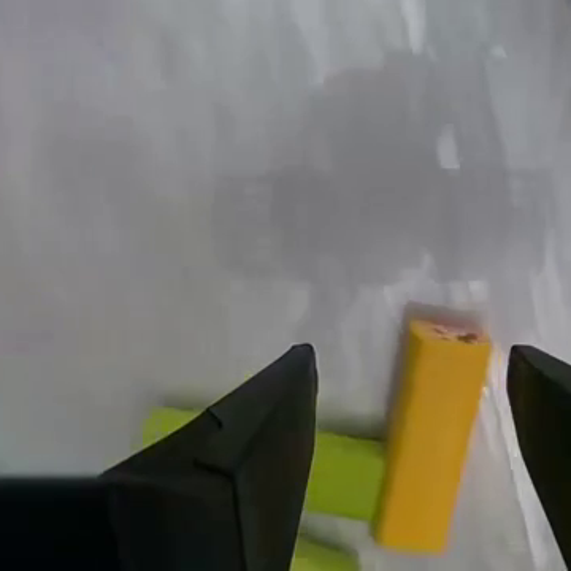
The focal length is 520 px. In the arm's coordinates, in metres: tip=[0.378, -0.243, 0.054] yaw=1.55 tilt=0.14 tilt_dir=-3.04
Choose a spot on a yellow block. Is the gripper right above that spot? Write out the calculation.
Yellow block: at (448, 351)
Going straight down, the gripper lands at: (394, 304)
Error right in the image ≈ 0.015 m
Error up in the image ≈ -0.011 m
Image right, in the arm's axes = (cos(yaw), sin(yaw)) = (cos(1.55), sin(1.55)) = (0.021, 1.000)
Image up, in the arm's axes = (-sin(yaw), cos(yaw)) = (-1.000, 0.021)
Move = error right · image right + error up · image up = 0.015 · (0.021, 1.000) + (-0.011) · (-1.000, 0.021) = (0.011, 0.015) m
Goal = tip + move = (0.378, -0.243) + (0.011, 0.015) = (0.389, -0.228) m
Length of the move = √(0.011² + 0.015²) = 0.019 m
Lined up (within 0.02 m)? 0.019 < 0.02, so yes
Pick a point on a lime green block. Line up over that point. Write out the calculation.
Lime green block: at (346, 475)
Going straight down, the gripper lands at: (394, 304)
Error right in the image ≈ -0.016 m
Error up in the image ≈ -0.053 m
Image right, in the arm's axes = (cos(yaw), sin(yaw)) = (cos(1.55), sin(1.55)) = (0.021, 1.000)
Image up, in the arm's axes = (-sin(yaw), cos(yaw)) = (-1.000, 0.021)
Move = error right · image right + error up · image up = -0.016 · (0.021, 1.000) + (-0.053) · (-1.000, 0.021) = (0.053, -0.017) m
Goal = tip + move = (0.378, -0.243) + (0.053, -0.017) = (0.431, -0.260) m
Length of the move = √(0.053² + (-0.017)²) = 0.056 m
Lined up before moving (within 0.02 m)? 0.056 ≥ 0.02, so no
